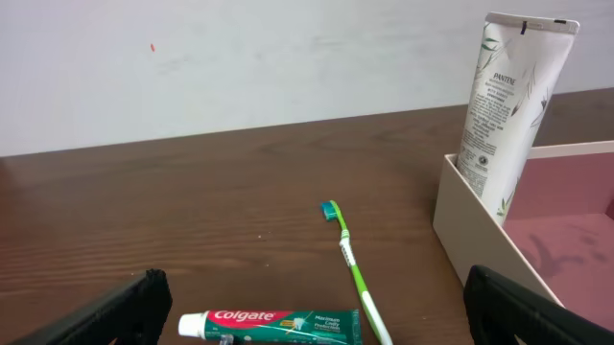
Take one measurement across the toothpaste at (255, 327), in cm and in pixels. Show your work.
Real size ≈ 14.8 cm
Edges: (178, 327), (359, 327)
Size in the image = 359 - 178 = 181 px
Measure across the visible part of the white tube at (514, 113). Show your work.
Real size ≈ 5.5 cm
Edges: (471, 96), (540, 123)
Size in the image = √((540 - 471)² + (123 - 96)²) = 74 px
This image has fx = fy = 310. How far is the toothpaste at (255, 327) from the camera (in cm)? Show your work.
Distance = focal length · real size / size in the image = 310 · 14.8 / 181 = 25.3 cm
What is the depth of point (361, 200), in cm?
40.0
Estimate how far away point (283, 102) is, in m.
0.599
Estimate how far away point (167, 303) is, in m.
0.096
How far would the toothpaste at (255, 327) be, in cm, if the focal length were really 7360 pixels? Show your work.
Distance = focal length · real size / size in the image = 7360 · 14.8 / 181 = 601.8 cm
